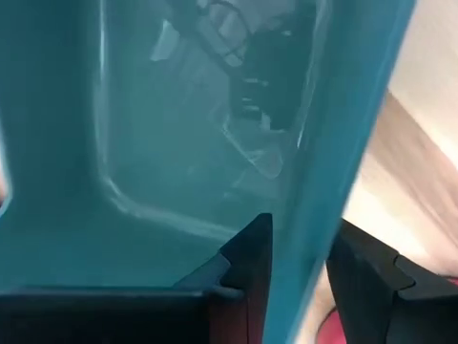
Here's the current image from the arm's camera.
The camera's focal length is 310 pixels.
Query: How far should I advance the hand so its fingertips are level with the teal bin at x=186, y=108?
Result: 2.7 inches.
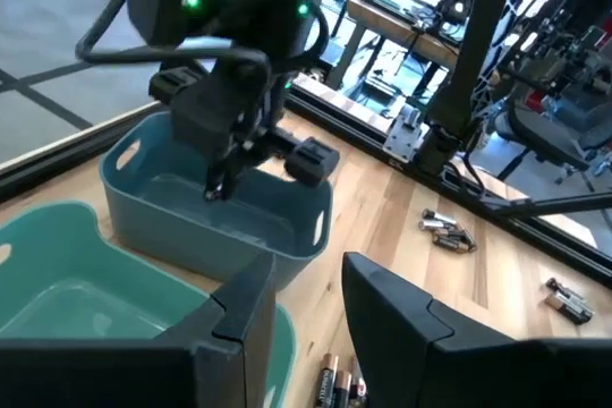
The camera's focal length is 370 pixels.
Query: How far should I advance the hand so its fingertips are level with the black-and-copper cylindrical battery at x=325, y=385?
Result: 5.4 inches.
